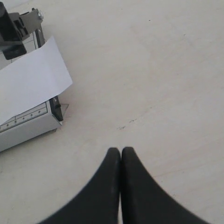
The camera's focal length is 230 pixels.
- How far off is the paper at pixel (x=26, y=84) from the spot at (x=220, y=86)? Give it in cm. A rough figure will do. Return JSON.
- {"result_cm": 25}
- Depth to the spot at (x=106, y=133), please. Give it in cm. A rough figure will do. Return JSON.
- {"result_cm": 29}
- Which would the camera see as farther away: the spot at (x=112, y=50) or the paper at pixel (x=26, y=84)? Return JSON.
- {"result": "spot at (x=112, y=50)"}
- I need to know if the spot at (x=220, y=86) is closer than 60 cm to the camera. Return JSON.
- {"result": true}
